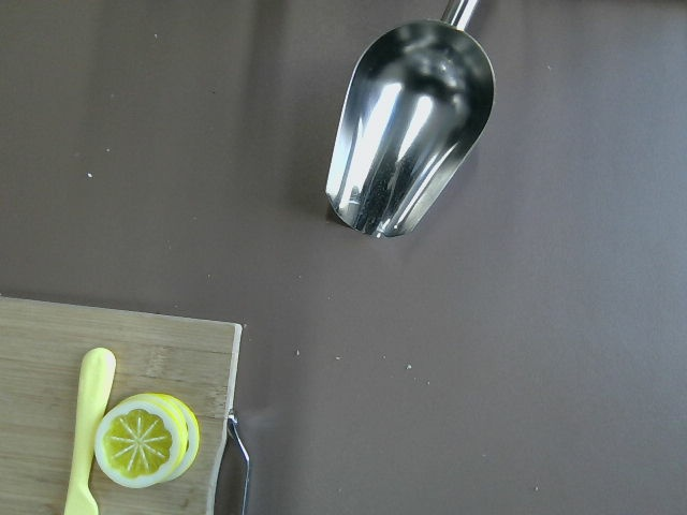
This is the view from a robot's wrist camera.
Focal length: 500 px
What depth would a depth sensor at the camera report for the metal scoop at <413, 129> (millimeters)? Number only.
342
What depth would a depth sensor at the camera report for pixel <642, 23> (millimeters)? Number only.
369
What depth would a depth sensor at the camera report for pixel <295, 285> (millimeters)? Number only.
360
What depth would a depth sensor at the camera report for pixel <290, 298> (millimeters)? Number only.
359
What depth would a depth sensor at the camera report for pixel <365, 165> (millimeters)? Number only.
342
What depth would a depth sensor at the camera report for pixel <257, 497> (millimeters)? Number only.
347
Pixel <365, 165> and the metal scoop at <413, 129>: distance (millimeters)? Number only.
42
